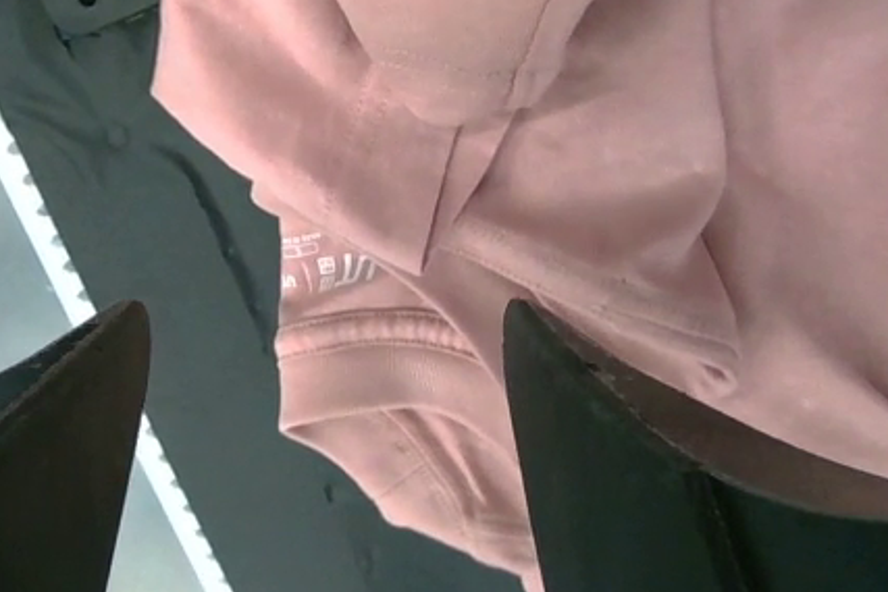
Determine whether the pink cloth near 545,17 is within 10 cm of the end-effector fingertips.
Yep

